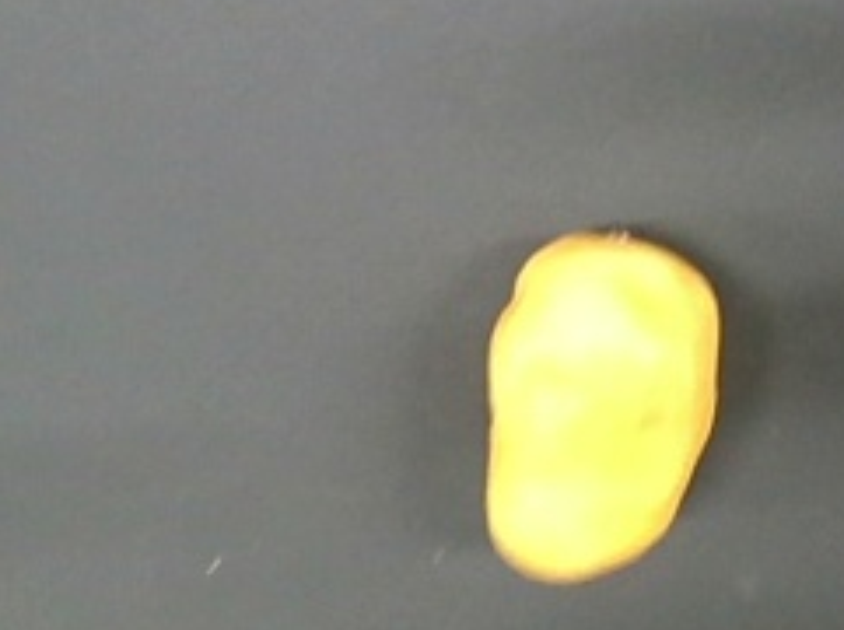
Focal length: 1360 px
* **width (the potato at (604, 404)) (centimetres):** 6.1
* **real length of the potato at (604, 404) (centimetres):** 8.9
